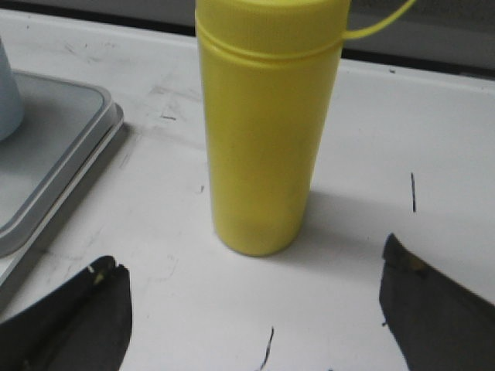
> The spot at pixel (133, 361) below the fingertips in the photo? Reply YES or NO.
YES
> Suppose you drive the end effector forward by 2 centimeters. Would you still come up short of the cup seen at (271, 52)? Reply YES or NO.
YES
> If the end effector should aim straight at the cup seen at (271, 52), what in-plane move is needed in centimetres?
right 1, then up 6
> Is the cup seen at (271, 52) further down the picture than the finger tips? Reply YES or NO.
NO
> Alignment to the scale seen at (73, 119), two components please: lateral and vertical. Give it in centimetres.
left 13, then up 1
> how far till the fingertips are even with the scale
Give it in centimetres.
18
